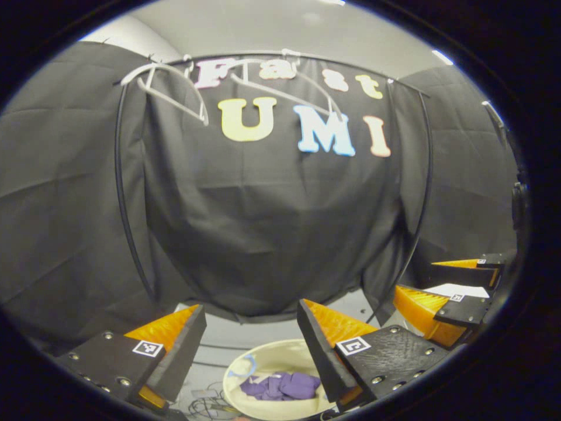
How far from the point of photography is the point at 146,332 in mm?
79

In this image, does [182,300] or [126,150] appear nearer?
[126,150]

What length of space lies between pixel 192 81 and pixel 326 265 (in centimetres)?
156.2

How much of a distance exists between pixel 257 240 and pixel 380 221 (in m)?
0.749

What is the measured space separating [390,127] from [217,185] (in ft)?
3.649

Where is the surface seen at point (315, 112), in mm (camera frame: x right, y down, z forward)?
(221, -605, 891)

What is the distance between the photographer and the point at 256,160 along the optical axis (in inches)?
35.29

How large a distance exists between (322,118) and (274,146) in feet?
1.086

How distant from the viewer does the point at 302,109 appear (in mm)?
888

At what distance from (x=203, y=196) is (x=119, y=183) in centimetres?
52.2

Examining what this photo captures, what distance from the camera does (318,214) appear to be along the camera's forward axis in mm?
935

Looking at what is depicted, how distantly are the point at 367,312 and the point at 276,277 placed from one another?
858 mm

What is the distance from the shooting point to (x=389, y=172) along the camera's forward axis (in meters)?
0.958

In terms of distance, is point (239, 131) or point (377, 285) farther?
point (377, 285)

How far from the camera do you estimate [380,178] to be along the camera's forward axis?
952mm

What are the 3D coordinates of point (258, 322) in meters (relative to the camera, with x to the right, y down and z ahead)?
(-0.107, 0.844, 1.032)

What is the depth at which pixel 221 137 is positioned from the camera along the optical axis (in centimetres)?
88.2

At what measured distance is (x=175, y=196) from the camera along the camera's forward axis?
2.872 feet

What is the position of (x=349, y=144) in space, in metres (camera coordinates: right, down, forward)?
(0.386, -0.393, 0.903)

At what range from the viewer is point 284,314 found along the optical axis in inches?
43.03
